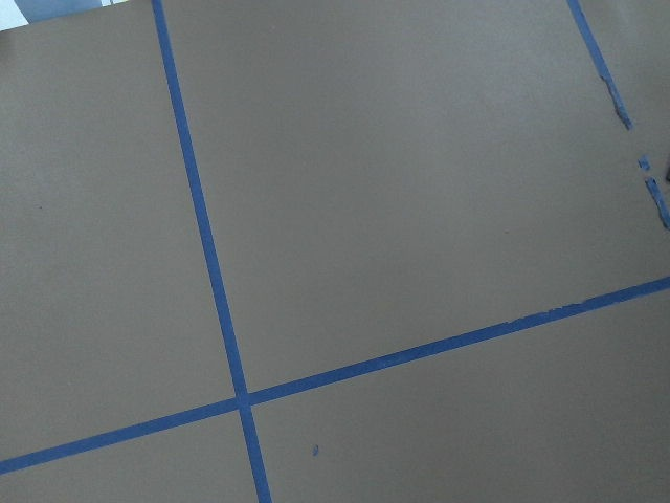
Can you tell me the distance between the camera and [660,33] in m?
0.479

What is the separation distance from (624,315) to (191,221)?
39.0 cm

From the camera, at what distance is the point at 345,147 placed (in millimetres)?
453

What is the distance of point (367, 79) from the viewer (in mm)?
467

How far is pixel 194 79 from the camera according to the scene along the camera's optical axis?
0.466 metres

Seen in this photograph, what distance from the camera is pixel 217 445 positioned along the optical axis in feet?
1.313

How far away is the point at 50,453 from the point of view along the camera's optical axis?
398mm

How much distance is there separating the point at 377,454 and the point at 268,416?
0.311 feet

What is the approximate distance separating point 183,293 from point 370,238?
0.171 m

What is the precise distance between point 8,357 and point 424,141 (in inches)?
16.22

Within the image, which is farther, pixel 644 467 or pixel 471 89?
pixel 471 89

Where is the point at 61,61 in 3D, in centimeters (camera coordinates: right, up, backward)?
(-26.6, 18.7, -47.0)

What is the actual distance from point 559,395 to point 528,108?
0.262 meters

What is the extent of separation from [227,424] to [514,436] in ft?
0.779

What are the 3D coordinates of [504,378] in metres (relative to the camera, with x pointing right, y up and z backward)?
(0.142, -0.105, -0.412)

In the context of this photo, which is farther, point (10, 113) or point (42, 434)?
point (10, 113)

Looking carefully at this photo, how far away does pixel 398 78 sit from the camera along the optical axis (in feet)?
1.534

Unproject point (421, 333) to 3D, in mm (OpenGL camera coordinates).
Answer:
(74, -68, -419)

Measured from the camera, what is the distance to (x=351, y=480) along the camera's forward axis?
39.5cm

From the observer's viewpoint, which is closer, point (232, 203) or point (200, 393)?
point (200, 393)

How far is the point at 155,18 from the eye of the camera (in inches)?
18.88
